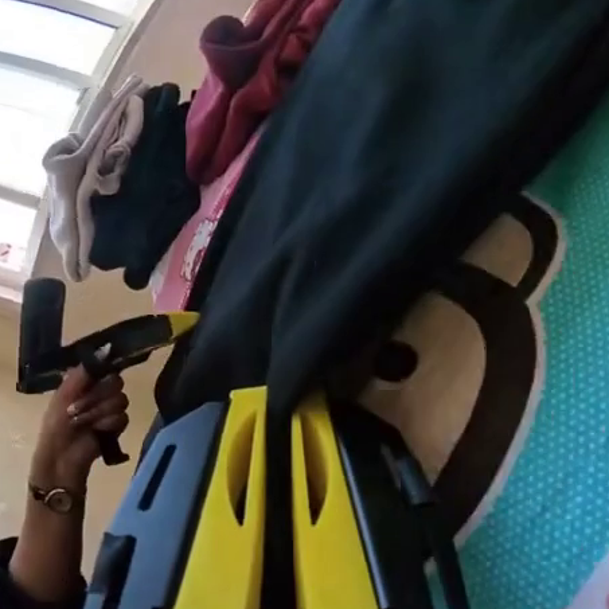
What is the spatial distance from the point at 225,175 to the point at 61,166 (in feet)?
0.913

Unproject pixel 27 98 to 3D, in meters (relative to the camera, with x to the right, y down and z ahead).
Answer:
(-1.249, -1.068, 1.413)

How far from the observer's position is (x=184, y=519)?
6.6 cm

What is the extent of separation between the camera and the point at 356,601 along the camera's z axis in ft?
0.172

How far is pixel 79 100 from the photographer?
60.03 inches

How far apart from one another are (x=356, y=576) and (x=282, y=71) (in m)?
0.582

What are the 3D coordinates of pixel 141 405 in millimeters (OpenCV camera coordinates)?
(-878, 514, 1867)

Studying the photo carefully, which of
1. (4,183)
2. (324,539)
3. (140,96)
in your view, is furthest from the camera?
(4,183)

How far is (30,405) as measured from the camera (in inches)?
53.31

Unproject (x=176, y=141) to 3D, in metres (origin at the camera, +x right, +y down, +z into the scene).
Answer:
(-0.229, -0.314, 0.673)

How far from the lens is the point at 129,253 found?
27.95 inches

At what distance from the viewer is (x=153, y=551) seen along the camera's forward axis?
0.058 m

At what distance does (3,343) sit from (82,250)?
4.176 feet

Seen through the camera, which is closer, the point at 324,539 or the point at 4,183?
the point at 324,539

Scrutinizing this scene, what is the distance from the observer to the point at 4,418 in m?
1.181

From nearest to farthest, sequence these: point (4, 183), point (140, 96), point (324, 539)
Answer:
point (324, 539) < point (140, 96) < point (4, 183)

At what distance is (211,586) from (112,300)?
1.811 metres

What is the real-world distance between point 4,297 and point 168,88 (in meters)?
1.278

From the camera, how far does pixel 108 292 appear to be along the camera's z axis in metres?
1.620

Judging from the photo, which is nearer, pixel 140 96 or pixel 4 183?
pixel 140 96

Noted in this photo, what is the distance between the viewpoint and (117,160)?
0.607 metres
